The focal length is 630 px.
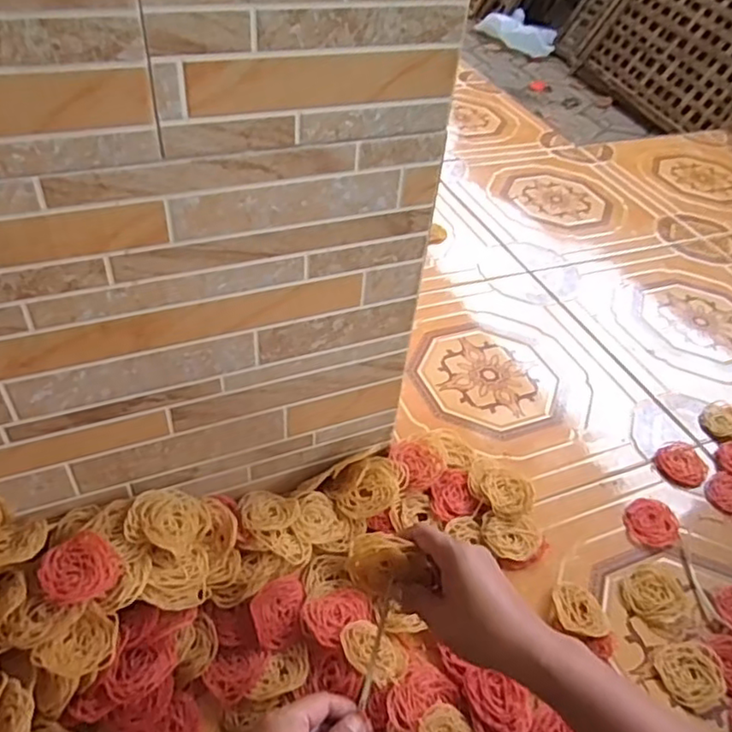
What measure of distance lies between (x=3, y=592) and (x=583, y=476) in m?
0.608

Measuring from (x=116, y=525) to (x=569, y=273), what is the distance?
835 mm

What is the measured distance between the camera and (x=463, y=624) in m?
0.433

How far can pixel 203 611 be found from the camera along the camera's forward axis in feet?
1.862

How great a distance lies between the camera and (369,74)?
1.384 ft

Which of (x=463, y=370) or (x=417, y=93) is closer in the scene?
(x=417, y=93)

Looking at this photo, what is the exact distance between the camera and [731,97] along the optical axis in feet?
5.494

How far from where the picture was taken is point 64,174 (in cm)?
38.2

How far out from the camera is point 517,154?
142.3cm

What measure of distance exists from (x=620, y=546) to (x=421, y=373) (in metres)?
0.327

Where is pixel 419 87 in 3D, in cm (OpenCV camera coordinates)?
(3.7, -19.5, 44.2)

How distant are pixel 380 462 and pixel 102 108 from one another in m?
0.454

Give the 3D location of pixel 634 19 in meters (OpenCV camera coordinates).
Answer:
(0.838, -1.080, 1.967)

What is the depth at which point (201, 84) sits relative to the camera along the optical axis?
38.1cm

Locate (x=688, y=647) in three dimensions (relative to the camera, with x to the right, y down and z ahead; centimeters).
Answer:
(31.1, 27.2, 61.0)

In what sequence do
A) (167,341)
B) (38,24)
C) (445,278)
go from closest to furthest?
1. (38,24)
2. (167,341)
3. (445,278)

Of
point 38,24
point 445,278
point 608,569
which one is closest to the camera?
point 38,24

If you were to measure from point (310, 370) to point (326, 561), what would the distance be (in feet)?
0.635

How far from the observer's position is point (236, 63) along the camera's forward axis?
0.381 meters

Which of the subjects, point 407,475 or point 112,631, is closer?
point 112,631

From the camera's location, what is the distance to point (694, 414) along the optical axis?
850 millimetres

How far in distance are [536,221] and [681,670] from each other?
0.831 metres

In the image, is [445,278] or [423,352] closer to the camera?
[423,352]
